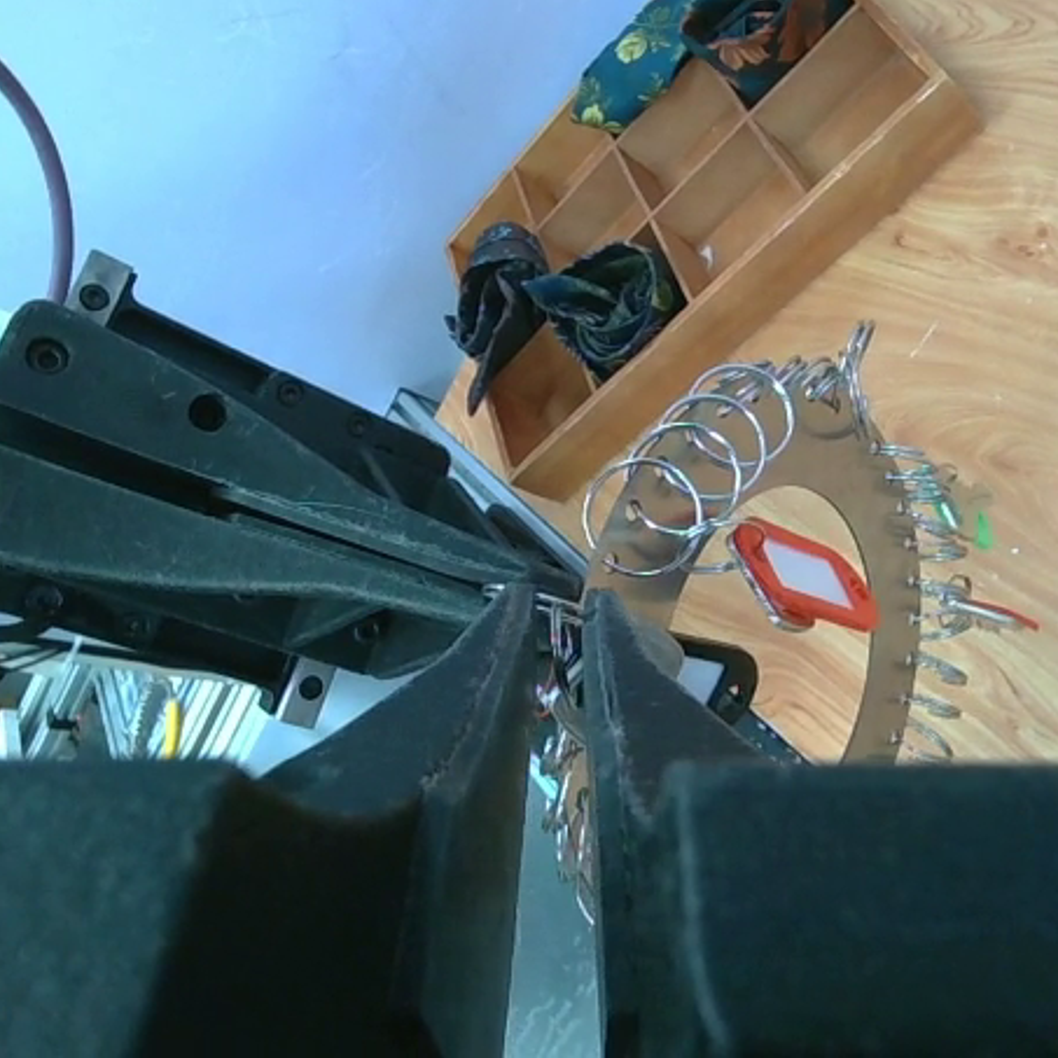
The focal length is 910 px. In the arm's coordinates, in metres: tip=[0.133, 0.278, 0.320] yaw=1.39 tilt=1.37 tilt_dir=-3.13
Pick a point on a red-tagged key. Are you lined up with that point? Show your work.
Red-tagged key: at (804, 580)
Going straight down, the gripper lands at: (738, 664)
Gap right in the image ≈ 0.015 m
Gap up in the image ≈ 0.015 m
Image right, in the arm's axes = (cos(yaw), sin(yaw)) = (cos(1.39), sin(1.39)) = (0.180, 0.984)
Image up, in the arm's axes = (-sin(yaw), cos(yaw)) = (-0.984, 0.180)
Move = gap right · image right + gap up · image up = 0.015 · (0.180, 0.984) + 0.015 · (-0.984, 0.180) = (-0.012, 0.017) m
New position = tip + move = (0.133, 0.278) + (-0.012, 0.017) = (0.121, 0.295) m
Length of the move = √((-0.012)² + 0.017²) = 0.021 m
Lined up (within 0.02 m)? 0.021 ≥ 0.02, so no
